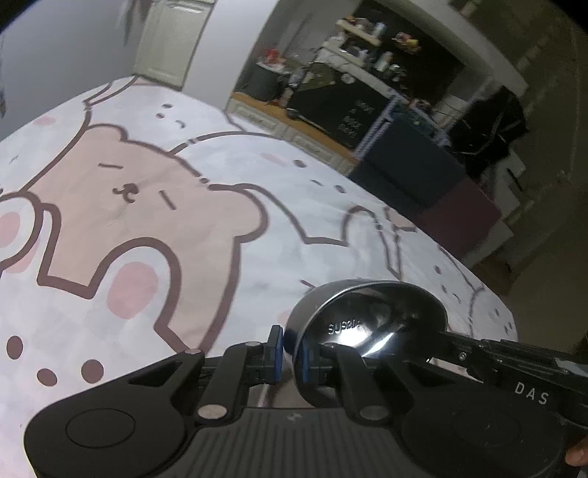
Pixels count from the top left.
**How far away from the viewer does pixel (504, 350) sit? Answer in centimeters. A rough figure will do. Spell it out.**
Ten centimetres.

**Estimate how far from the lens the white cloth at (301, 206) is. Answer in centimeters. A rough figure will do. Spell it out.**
Forty-one centimetres.

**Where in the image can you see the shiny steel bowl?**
(368, 327)

